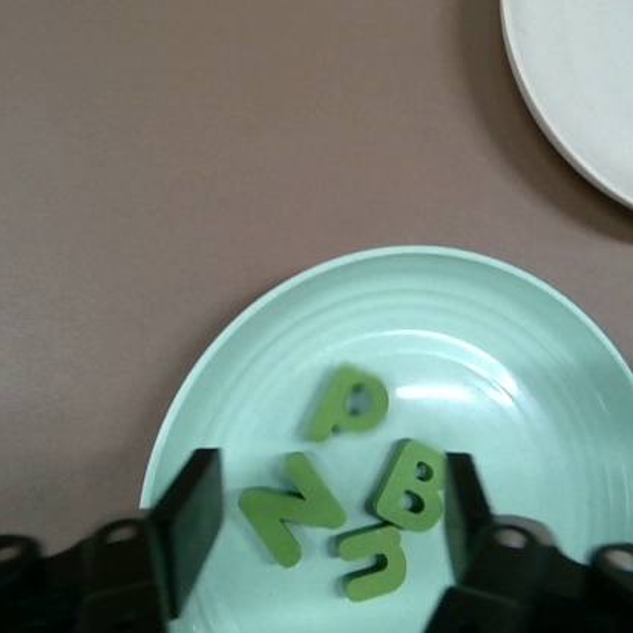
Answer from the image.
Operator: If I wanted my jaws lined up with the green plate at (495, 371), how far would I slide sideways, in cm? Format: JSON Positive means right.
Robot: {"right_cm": 6.2}
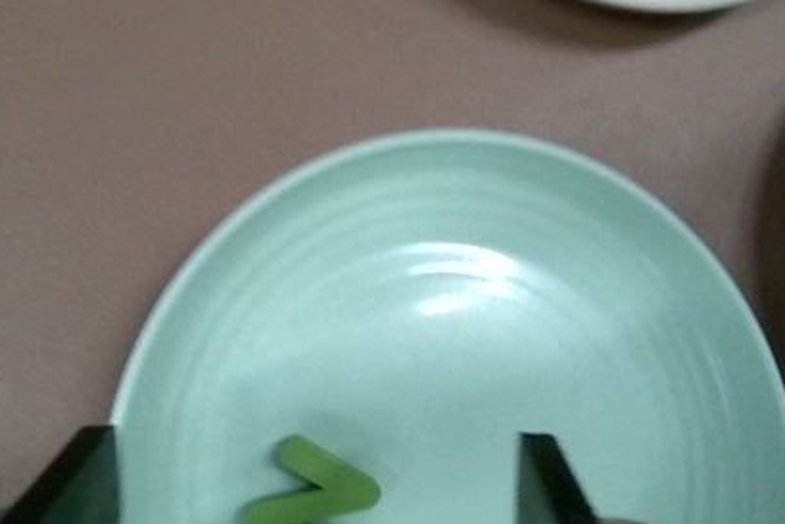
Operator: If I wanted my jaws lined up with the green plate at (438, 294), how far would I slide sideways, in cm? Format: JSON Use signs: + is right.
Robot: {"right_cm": 3.3}
